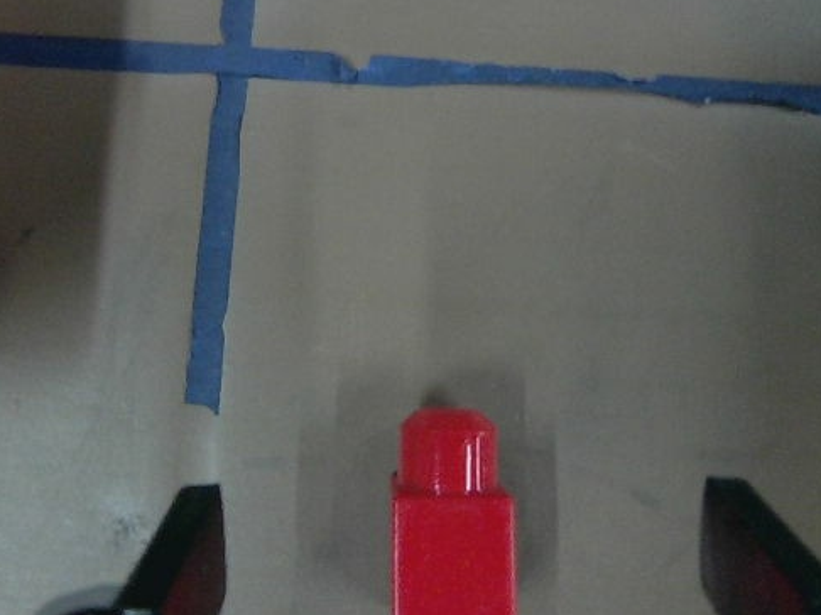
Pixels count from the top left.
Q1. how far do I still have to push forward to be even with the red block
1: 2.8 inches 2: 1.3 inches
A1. 2

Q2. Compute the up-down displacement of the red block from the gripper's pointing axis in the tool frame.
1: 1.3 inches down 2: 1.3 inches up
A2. 1

